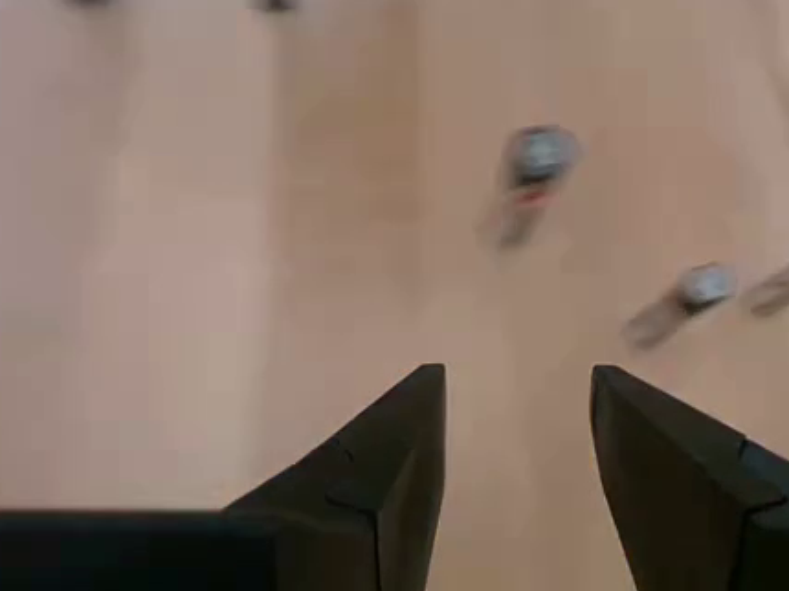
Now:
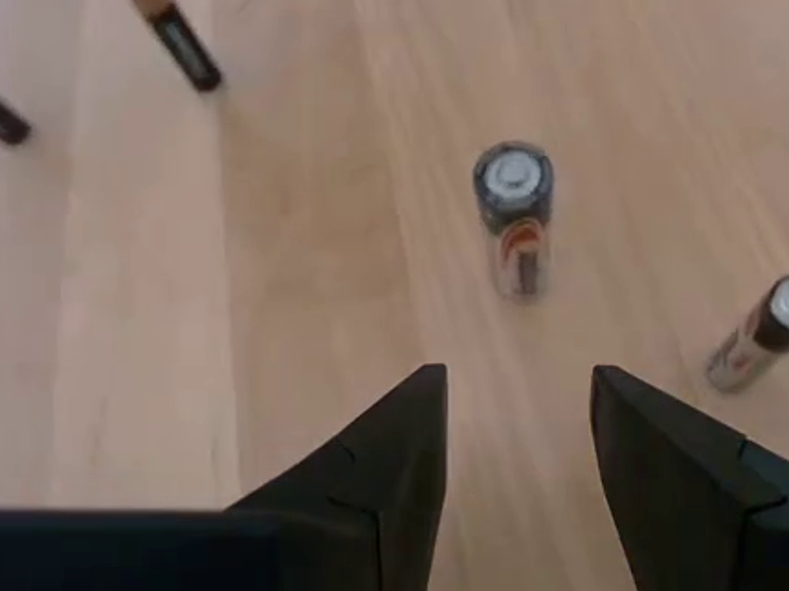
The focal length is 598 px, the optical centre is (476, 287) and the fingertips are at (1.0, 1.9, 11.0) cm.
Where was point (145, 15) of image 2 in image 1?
out of view
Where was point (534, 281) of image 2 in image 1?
[526, 234]
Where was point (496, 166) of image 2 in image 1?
[530, 140]
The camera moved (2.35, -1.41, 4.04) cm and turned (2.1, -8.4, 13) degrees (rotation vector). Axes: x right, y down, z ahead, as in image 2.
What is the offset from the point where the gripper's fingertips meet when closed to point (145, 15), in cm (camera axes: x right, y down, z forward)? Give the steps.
In image 1: out of view, so can't triangulate
Depth ≈ 15.5 cm
Right of the camera = (x - centre x) × depth / focal length = (145 - 476) × 15.5 / 598 = -8.6 cm
Down from the camera = (y - centre y) × depth / focal length = (15 - 287) × 15.5 / 598 = -7.1 cm
From the fingertips = (right, down, depth) - fingertips = (-8.6, -7.1, 15.5) - (1.0, 1.9, 11.0) = (-9.6, -9.0, 4.5) cm
Between the fingers? no
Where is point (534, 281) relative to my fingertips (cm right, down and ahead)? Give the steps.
In image 1: (526, 234)
Lens distortion: small
Without the rotation = (526, 234) rotated by (-2.1, 8.4, -13) degrees = (604, 235)
Shift in x = 604 - 534 = 70 px
Pixels from centre = 604 - 476 = 128 px
Depth = (focal length × move right - pixels from centre × move ahead) / shift = (598 × 2.35 - 128 × 4.04) / 70 = (1405.3 - 517.12) / 70 = 888.18 / 70 = 12.7 cm
Right of the camera = (x - centre x) × depth / focal length = (534 - 476) × 12.7 / 598 = 1.2 cm
Down from the camera = (y - centre y) × depth / focal length = (281 - 287) × 12.7 / 598 = -0.1 cm
From the fingertips = (right, down, depth) - fingertips = (1.2, -0.1, 12.7) - (1.0, 1.9, 11.0) = (0.2, -2.0, 1.7) cm
Between the fingers? no
